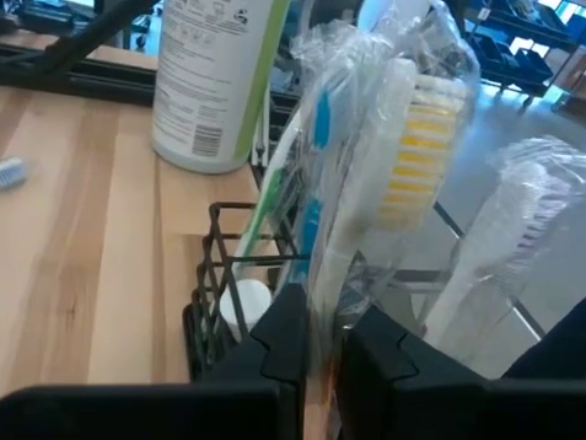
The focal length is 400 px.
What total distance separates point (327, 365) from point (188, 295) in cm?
21.0

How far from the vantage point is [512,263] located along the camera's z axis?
0.105m

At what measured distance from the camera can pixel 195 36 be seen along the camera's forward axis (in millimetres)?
327

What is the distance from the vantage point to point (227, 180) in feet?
1.349

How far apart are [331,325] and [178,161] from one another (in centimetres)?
34.1

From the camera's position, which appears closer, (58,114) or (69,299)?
(69,299)

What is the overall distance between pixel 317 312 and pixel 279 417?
0.056m

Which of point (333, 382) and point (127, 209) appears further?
point (127, 209)

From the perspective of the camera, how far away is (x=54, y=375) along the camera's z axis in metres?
0.212

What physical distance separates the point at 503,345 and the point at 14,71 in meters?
1.760

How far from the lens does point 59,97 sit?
44.3cm

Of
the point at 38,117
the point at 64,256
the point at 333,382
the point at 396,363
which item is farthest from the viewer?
the point at 38,117

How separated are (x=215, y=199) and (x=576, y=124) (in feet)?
18.663

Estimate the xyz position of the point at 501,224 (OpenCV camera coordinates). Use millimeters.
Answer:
(54, 1, 104)

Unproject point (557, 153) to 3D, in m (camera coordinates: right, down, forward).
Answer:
(0.065, -0.016, 0.099)

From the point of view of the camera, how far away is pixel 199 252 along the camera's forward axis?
0.318m

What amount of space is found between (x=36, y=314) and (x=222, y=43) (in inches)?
9.59

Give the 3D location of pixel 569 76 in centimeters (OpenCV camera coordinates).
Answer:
(309.2, -160.1, 451.6)

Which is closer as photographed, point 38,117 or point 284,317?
point 284,317

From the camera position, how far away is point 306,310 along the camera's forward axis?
0.286ft

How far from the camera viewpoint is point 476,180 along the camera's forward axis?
2780mm

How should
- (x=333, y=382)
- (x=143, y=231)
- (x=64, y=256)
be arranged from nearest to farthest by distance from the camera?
(x=333, y=382), (x=64, y=256), (x=143, y=231)

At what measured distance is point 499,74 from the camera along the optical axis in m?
4.442
